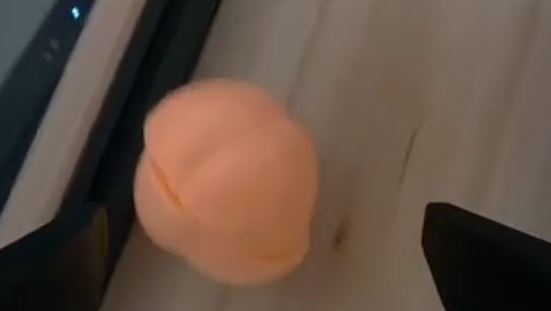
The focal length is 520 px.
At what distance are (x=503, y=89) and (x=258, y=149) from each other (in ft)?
0.304

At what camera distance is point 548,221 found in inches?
6.71

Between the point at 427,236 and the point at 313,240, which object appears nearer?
the point at 427,236

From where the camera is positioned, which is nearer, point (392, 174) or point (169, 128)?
point (169, 128)

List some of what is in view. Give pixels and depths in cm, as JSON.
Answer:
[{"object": "peach-coloured toy fruit", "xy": [226, 174], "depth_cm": 12.8}]

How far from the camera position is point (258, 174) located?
0.424 ft

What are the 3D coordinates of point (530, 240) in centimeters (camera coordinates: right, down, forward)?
(4.2, 1.4, 9.1)

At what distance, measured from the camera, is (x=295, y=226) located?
0.134 meters

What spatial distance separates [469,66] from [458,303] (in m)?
0.100

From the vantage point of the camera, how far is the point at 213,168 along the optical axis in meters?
0.128

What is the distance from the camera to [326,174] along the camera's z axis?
16.5 centimetres

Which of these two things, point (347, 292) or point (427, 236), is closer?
point (427, 236)

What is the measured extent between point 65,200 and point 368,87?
3.94 inches

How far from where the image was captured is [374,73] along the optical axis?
173 millimetres

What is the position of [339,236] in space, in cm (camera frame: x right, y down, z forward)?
(1.9, 2.5, 16.3)

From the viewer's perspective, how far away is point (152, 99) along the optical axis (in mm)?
150

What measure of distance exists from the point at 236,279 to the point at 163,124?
1.74 inches

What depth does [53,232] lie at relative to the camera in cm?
8.5
